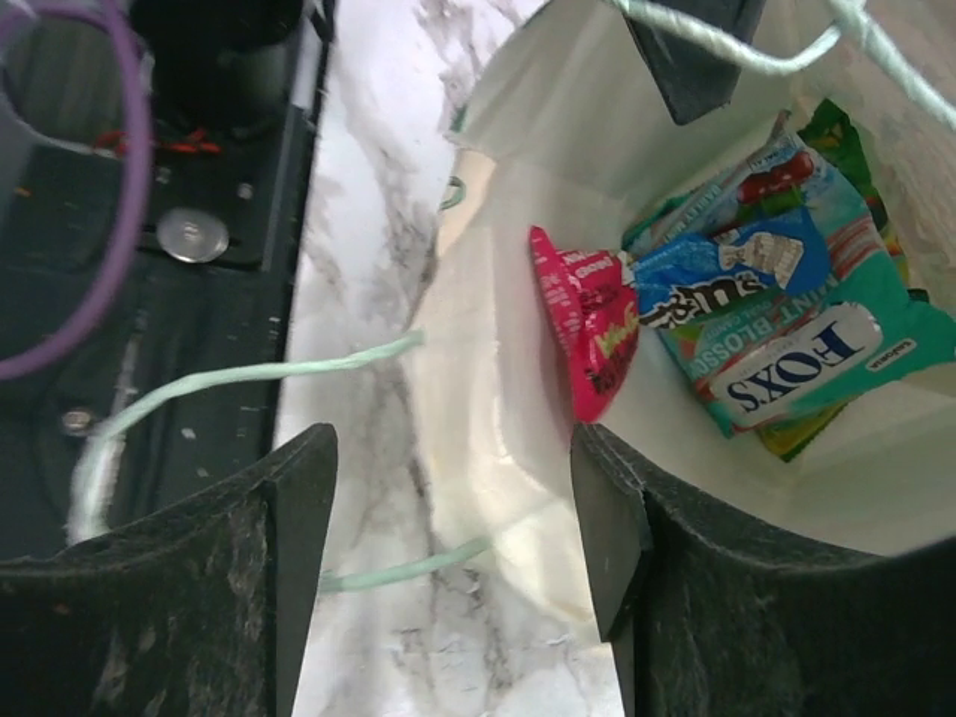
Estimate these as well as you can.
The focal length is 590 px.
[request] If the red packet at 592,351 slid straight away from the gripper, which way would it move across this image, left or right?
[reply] right
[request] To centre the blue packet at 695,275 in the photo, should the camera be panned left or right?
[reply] right
